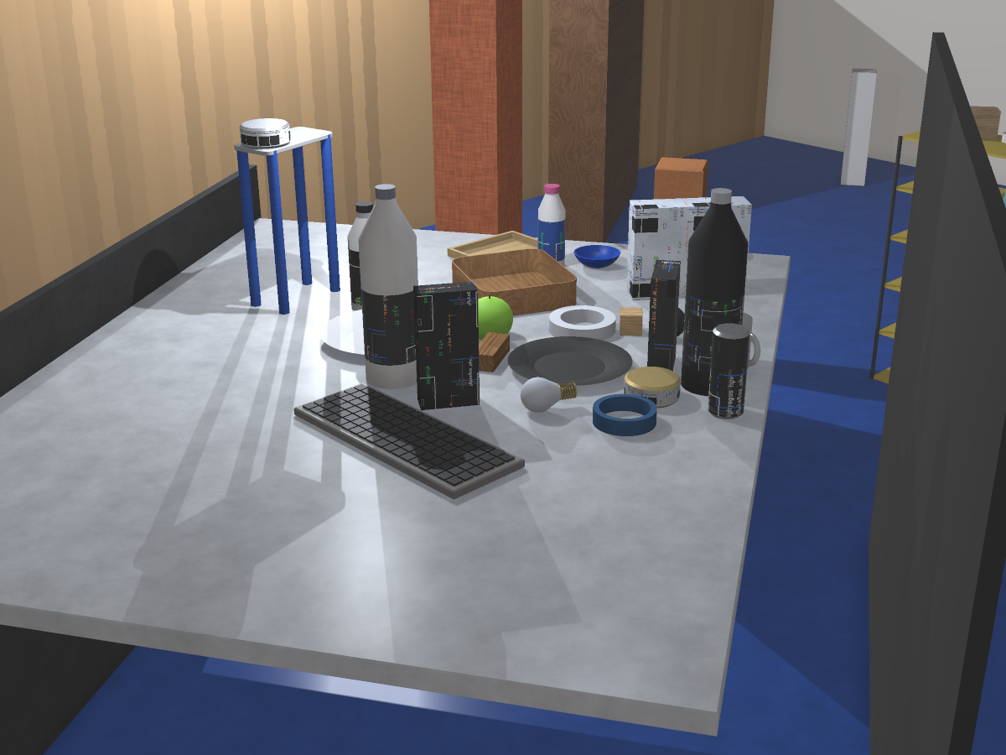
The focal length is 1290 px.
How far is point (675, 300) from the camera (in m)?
1.980
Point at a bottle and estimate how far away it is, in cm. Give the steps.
Pixel: (388, 293)
Edge pixels: (384, 184), (395, 388)
Apparent size = √((395 - 384)² + (388 - 184)²) = 204 px
Real size ≈ 31.8 cm
Depth = focal length × real size / apparent size = 1290 × 31.8 / 204 = 201.1 cm
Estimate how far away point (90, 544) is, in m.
1.590
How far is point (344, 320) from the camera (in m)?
2.239
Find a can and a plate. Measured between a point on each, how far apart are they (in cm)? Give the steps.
Can: pixel (654, 385), depth ≈ 192.8 cm
Plate: pixel (570, 360), depth ≈ 209.5 cm
Difference across the image ≈ 12.3 cm
Depth difference = 209.5 - 192.8 = 16.7 cm
Total distance = √(difference across the image² + depth difference²) = √(12.3² + 16.7²) = 20.7 cm
